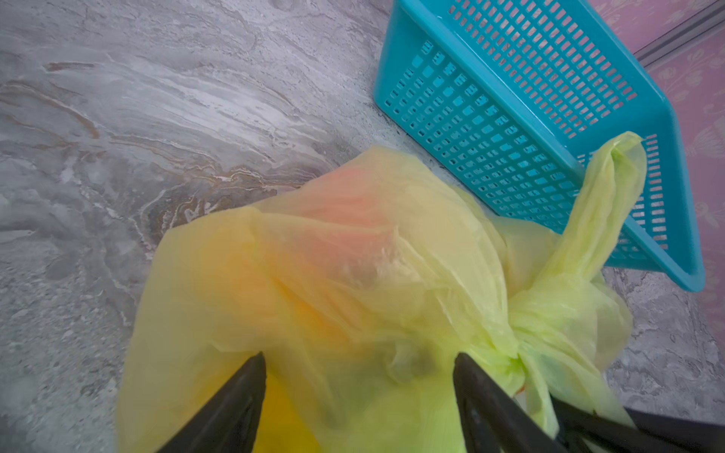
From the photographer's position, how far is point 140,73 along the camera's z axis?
7.11 inches

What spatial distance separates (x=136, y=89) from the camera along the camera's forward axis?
0.177m

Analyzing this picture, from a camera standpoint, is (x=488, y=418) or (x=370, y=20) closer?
(x=488, y=418)

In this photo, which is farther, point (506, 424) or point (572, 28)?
point (572, 28)

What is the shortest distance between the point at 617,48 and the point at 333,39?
13.22 inches

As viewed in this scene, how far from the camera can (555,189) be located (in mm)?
210

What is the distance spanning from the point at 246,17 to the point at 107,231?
0.651 feet

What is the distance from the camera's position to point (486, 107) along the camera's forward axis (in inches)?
7.24

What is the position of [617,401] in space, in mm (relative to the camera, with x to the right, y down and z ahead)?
(112, 73, 110)

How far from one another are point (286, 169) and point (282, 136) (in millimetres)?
28

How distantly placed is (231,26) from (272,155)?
0.117 meters

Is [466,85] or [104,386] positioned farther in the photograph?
[466,85]

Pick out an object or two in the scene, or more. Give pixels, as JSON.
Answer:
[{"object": "bag", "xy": [353, 242]}]

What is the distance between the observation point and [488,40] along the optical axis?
13.33 inches

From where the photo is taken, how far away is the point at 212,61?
20.4 cm

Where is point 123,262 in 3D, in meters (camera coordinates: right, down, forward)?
(-0.139, 0.022, 0.150)

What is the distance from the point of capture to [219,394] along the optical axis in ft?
0.243

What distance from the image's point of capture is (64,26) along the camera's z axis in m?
0.169
